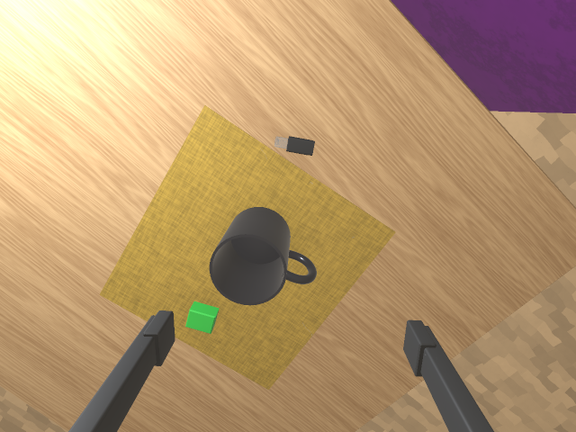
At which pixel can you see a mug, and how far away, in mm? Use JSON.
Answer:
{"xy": [255, 259], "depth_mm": 477}

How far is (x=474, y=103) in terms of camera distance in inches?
16.27

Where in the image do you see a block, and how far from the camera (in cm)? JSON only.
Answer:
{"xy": [202, 317], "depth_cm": 48.3}

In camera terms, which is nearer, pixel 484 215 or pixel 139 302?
pixel 484 215

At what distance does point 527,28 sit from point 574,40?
0.290 ft

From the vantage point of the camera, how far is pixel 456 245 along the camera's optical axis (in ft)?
1.524

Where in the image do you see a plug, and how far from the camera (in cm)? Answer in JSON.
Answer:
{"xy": [295, 145], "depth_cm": 42.2}

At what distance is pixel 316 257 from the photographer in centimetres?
47.7

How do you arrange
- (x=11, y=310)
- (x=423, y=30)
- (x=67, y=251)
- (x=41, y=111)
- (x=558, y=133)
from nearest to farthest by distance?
(x=41, y=111) → (x=67, y=251) → (x=11, y=310) → (x=423, y=30) → (x=558, y=133)

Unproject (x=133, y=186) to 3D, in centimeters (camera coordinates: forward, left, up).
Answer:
(46.0, 19.8, 3.7)

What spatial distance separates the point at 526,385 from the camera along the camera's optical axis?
1.428m

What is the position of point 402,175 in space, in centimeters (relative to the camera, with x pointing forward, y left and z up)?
(44.1, -14.1, 4.9)

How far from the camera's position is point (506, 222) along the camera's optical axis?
1.486ft

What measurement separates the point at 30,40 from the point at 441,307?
0.609 meters

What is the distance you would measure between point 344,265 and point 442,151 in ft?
0.615

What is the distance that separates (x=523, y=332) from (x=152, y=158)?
1.488 m

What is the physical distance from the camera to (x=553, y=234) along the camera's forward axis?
1.492 feet

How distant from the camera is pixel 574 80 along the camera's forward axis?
63.9cm

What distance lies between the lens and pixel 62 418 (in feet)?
1.898

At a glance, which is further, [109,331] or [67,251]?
[109,331]
